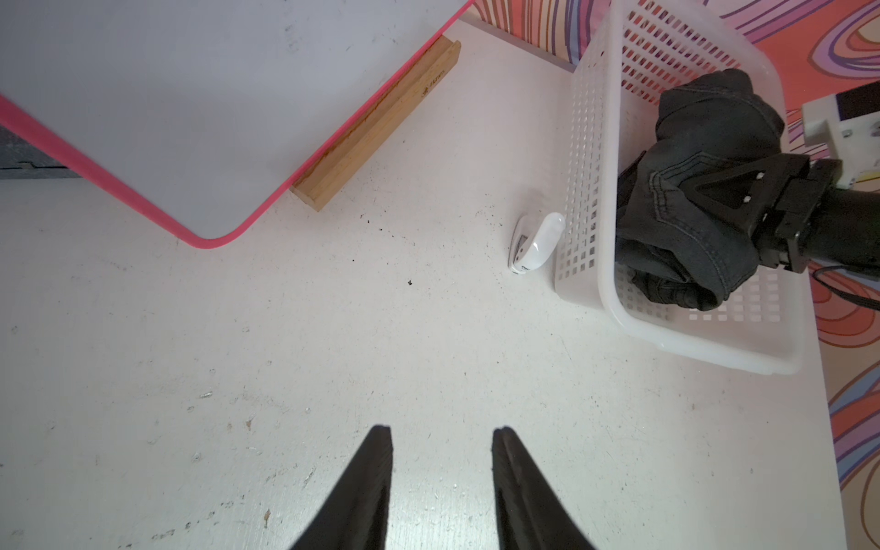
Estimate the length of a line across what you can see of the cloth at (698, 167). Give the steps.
Physical span ~ 25.5 cm
Endpoints: (672, 303), (717, 72)
Apparent span = sqrt((717 - 672)**2 + (303 - 72)**2) = 235 px
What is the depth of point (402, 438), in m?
0.259
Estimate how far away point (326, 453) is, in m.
0.239
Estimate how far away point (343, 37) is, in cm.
18.3
